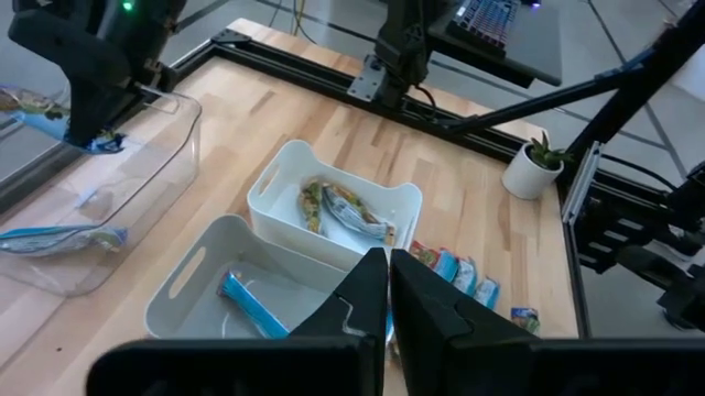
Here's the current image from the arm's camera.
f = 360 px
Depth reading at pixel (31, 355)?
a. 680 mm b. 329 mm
b. 329 mm
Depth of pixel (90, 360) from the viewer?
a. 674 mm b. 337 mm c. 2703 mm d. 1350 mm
b. 337 mm
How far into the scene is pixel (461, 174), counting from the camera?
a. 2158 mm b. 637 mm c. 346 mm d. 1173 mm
b. 637 mm
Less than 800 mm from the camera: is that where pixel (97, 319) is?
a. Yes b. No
a. Yes
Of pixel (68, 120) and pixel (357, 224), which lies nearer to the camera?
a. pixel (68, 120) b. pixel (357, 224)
a. pixel (68, 120)
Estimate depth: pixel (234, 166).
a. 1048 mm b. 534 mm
b. 534 mm
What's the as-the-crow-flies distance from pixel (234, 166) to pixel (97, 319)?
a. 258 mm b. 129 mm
a. 258 mm
